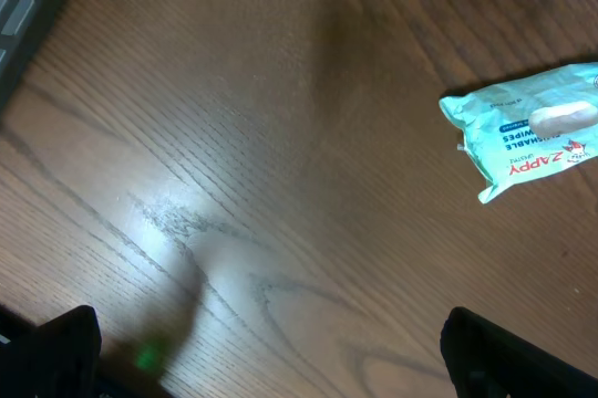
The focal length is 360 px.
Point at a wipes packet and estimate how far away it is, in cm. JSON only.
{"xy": [560, 104], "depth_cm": 23.8}
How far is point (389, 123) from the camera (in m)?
0.274
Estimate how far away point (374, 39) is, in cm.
25.8
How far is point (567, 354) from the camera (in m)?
0.327
